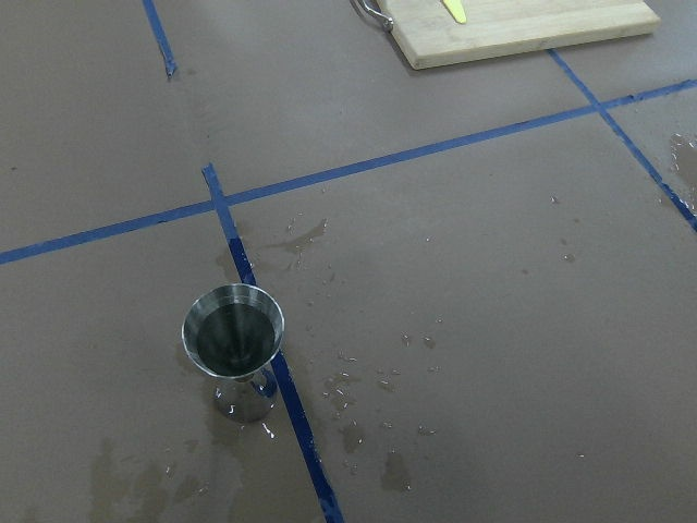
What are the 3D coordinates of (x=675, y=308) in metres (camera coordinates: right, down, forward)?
(0.270, 0.037, 0.417)

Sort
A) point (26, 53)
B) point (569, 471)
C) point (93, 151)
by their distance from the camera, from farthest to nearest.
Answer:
point (26, 53) > point (93, 151) > point (569, 471)

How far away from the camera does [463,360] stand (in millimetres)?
372

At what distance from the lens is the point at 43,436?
311mm

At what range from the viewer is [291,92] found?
0.481 m

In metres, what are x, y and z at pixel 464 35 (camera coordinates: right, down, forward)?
(0.121, -0.239, 0.529)

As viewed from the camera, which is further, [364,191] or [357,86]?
[357,86]

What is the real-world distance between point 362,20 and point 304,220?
0.269 meters

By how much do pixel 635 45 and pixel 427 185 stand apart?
0.356 m

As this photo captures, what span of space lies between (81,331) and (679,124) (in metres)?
0.595

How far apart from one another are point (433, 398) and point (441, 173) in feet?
0.668

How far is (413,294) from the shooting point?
0.392m

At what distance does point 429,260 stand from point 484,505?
0.180 meters

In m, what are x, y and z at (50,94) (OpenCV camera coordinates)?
(-0.262, -0.149, 0.442)

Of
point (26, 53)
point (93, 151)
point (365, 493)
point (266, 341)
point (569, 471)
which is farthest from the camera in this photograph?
point (26, 53)

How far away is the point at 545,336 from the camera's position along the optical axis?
38.9 cm

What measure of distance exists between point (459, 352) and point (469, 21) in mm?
369

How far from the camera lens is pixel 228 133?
0.447 meters

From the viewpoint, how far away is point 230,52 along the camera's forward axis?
496 millimetres

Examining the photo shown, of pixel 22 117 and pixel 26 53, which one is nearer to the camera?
pixel 22 117

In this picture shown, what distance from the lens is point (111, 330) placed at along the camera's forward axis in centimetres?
34.9

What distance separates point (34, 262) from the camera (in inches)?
14.39

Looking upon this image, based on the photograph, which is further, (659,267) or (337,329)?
(659,267)
